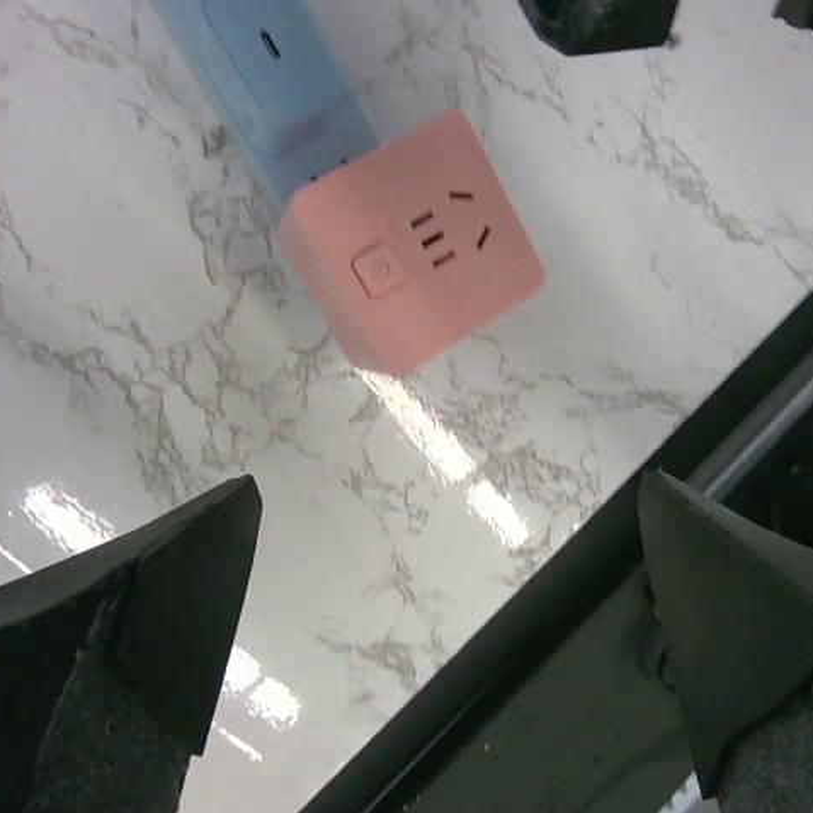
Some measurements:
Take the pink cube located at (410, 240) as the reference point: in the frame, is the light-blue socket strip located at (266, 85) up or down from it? up
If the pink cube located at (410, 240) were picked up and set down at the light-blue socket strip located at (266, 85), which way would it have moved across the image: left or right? left
